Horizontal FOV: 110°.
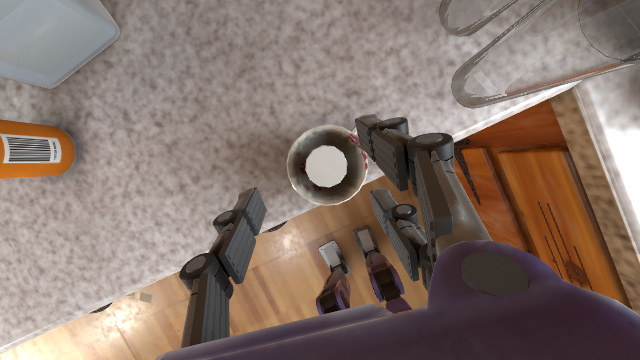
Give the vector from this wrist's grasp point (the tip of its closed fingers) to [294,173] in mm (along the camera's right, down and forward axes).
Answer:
(-25, -18, 108)

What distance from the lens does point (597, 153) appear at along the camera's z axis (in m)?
0.293

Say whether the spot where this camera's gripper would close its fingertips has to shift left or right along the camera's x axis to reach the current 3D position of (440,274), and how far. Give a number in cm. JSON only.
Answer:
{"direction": "right", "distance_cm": 2.2}

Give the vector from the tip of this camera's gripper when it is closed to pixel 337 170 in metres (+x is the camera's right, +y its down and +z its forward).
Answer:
(0.021, -0.020, 0.076)

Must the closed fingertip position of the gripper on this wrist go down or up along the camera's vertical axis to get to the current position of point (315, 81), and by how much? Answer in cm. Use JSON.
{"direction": "up", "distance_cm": 13.6}

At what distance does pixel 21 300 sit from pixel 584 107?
813 millimetres

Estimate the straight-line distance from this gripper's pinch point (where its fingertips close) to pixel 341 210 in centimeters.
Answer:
109.6

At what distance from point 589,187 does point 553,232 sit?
152 mm

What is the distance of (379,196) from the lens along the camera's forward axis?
0.511 ft

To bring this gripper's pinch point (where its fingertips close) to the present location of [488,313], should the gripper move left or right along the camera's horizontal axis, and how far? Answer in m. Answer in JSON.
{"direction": "right", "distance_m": 0.023}

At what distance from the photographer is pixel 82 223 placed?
12.47 inches

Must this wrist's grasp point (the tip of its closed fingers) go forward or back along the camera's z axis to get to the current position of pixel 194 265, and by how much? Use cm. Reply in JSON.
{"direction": "back", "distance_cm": 5.0}

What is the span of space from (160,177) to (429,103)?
366 mm

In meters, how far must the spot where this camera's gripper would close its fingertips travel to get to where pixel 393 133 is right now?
0.068

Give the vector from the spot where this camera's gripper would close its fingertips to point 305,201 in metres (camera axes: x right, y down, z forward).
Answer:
(-0.015, 0.018, 0.157)

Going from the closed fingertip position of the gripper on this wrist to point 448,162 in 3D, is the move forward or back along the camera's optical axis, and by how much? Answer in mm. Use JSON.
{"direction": "back", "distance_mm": 71}

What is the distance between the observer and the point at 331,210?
1.227 metres

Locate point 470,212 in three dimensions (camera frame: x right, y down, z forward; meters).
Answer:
(0.034, 0.007, 0.051)

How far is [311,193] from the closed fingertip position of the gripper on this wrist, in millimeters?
113

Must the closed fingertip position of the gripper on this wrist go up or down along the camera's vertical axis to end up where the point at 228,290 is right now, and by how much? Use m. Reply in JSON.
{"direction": "down", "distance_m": 0.040}
